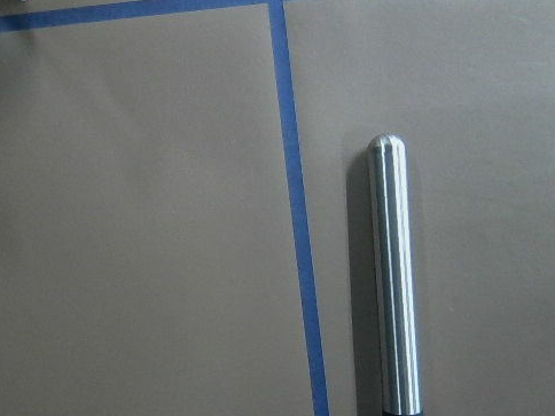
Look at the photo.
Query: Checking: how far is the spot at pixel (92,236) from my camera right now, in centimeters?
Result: about 33.4 cm
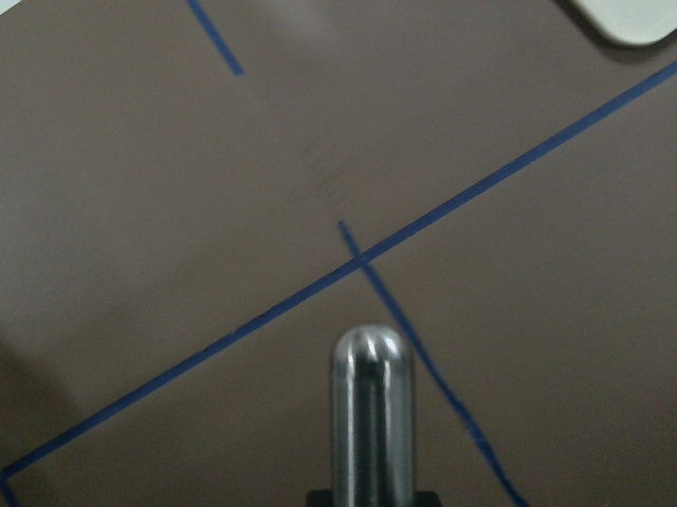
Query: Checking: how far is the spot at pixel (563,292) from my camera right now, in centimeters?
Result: about 41.5 cm
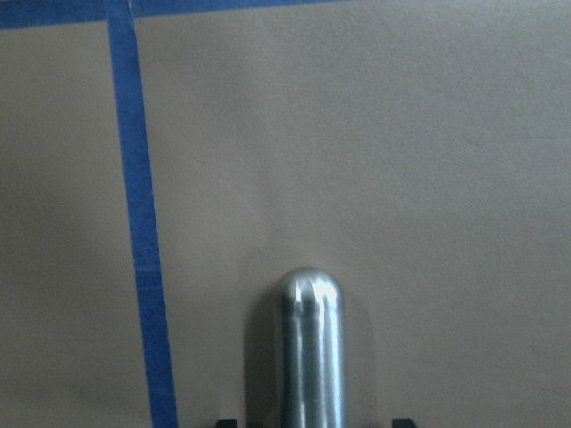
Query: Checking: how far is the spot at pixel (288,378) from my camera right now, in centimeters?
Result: about 14.0 cm
